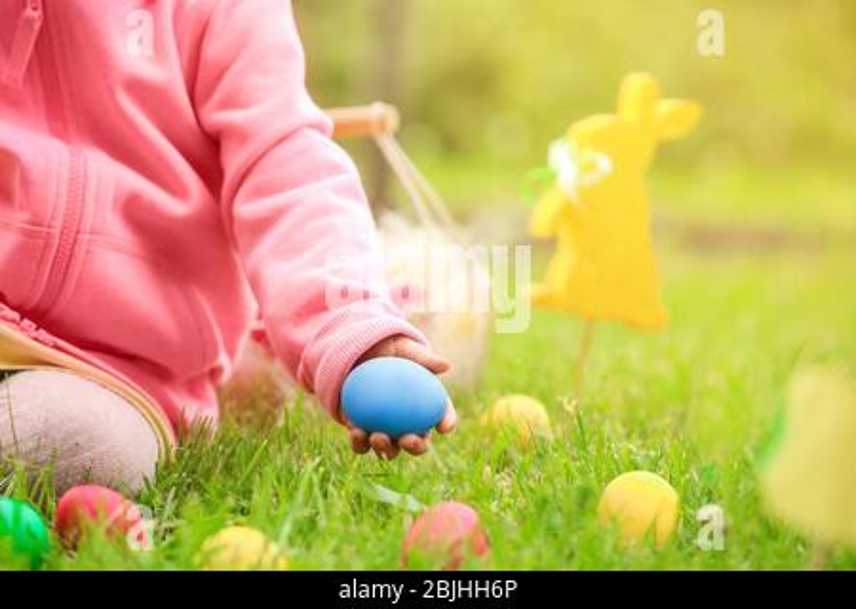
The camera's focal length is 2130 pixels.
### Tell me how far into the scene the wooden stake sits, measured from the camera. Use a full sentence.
The distance between the camera and the wooden stake comes out to 174 cm.

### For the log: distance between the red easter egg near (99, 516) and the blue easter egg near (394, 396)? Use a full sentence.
The real-world distance between the red easter egg near (99, 516) and the blue easter egg near (394, 396) is approximately 19 cm.

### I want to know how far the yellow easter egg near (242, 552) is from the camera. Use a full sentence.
The yellow easter egg near (242, 552) lies at roughly 121 cm from the camera.

